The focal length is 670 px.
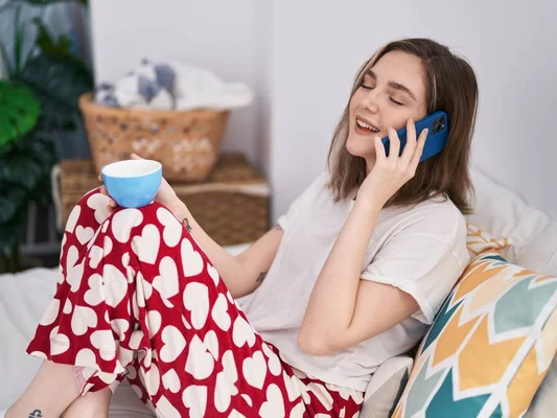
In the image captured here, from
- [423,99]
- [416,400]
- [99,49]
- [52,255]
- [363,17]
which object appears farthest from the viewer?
[52,255]

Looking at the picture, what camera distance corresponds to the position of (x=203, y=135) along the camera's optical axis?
7.78 ft

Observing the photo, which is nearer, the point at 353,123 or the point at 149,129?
the point at 353,123

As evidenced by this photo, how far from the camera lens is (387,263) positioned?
1147mm

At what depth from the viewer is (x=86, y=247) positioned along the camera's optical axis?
113cm

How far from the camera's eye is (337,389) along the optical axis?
122 cm

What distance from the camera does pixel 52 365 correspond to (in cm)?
109

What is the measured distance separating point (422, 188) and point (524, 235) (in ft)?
0.82

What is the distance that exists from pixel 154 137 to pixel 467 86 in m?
1.30

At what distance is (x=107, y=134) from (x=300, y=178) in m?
0.75

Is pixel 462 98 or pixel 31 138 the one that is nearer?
pixel 462 98

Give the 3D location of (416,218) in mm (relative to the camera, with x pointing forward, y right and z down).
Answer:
(1224, 254, 18)

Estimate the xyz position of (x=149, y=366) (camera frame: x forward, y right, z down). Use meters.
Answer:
(1.09, -0.21, 0.26)

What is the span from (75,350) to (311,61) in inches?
65.8

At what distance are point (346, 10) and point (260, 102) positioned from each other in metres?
0.65

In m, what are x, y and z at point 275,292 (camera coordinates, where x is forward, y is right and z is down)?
(1.44, -0.01, 0.18)

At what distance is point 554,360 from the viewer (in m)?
1.01

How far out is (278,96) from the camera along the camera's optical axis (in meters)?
2.50

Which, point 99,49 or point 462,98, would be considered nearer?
point 462,98

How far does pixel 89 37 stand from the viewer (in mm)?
3078

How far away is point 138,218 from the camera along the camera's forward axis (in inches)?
41.4

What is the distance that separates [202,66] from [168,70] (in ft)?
1.19

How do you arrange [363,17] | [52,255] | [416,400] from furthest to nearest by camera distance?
[52,255]
[363,17]
[416,400]
